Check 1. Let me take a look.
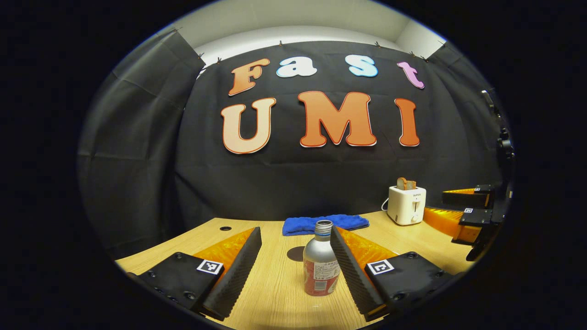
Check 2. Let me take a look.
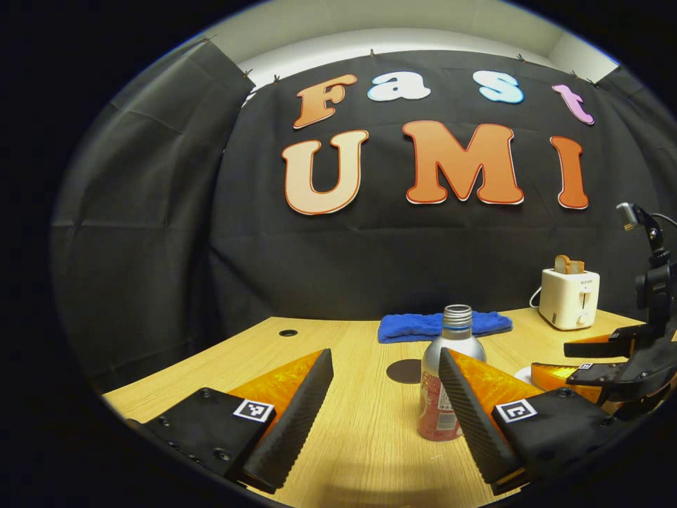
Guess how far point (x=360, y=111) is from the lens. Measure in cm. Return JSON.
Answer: {"result_cm": 64.3}
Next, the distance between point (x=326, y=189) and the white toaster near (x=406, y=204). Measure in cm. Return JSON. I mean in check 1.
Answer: {"result_cm": 38.1}
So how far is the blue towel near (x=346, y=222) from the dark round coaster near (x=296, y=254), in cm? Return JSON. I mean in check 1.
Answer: {"result_cm": 27.8}
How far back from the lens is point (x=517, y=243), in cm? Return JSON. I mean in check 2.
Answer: {"result_cm": 54.0}
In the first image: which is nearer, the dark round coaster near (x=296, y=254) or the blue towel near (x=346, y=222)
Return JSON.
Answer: {"result": "dark round coaster"}
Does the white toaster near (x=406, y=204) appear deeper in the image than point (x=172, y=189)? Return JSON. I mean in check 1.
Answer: {"result": false}
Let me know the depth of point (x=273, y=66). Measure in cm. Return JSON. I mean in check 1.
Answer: {"result_cm": 67.8}
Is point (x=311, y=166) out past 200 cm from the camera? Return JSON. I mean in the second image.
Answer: {"result": false}
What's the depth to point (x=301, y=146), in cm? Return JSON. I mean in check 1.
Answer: {"result_cm": 66.4}
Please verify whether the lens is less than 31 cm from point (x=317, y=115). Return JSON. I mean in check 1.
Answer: {"result": false}
